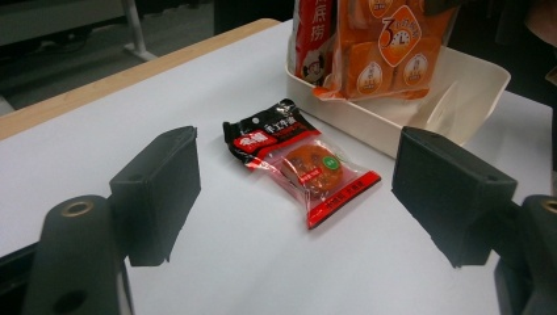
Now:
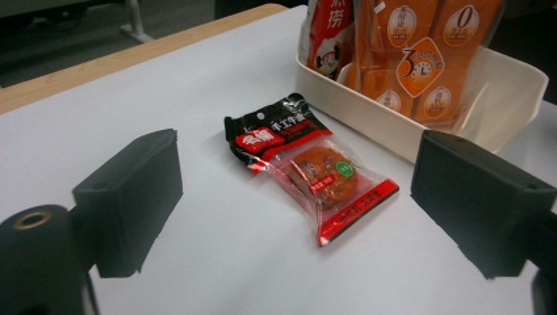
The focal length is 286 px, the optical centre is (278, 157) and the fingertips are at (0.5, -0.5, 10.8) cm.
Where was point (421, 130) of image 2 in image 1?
[399, 129]
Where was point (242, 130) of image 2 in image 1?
[239, 133]
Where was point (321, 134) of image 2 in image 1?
[310, 134]
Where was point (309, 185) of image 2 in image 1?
[298, 178]
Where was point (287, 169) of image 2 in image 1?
[279, 165]
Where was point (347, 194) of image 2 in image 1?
[333, 185]
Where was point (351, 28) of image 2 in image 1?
[332, 37]
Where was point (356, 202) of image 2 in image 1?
[341, 191]
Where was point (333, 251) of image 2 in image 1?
[321, 233]
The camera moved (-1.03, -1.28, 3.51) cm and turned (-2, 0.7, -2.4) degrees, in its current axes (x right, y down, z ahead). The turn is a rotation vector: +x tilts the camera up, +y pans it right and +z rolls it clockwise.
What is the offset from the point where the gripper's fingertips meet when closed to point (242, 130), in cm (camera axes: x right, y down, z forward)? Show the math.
Match in image 1: (239, 133)
Lens distortion: small
With the camera's turn undone = (239, 133) rotated by (2, -0.7, 2.4) degrees = (237, 121)
Parallax in y = 121 - 130 = -9 px, too small to triangulate
Estimated depth ≈ 28.8 cm
Right of the camera = (x - centre x) * depth / focal length = (242 - 278) * 28.8 / 286 = -3.6 cm
Down from the camera = (y - centre y) * depth / focal length = (130 - 157) * 28.8 / 286 = -2.7 cm
From the fingertips = (right, down, depth) - fingertips = (-3.6, -2.7, 28.8) - (0.5, -0.5, 10.8) = (-4.1, -2.2, 18.0) cm
Between the fingers? no
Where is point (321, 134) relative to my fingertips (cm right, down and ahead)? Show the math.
Match in image 1: (310, 134)
Lens distortion: small
With the camera's turn undone = (310, 134) rotated by (2, -0.7, 2.4) degrees = (308, 125)
Parallax in x = 308 - 321 = -13 px
Pixels from centre = 308 - 278 = 30 px
Depth = (focal length * move right - pixels from centre * move ahead) / parallax = (286 * (-1.03) - 30 * 3.51) / (-13) = (-294.58 - 105.3) / (-13) = -399.88 / (-13) = 30.8 cm
Right of the camera = (x - centre x) * depth / focal length = (321 - 278) * 30.8 / 286 = 4.6 cm
Down from the camera = (y - centre y) * depth / focal length = (134 - 157) * 30.8 / 286 = -2.5 cm
From the fingertips = (right, down, depth) - fingertips = (4.6, -2.5, 30.8) - (0.5, -0.5, 10.8) = (4.1, -2.0, 20.0) cm
Between the fingers? no
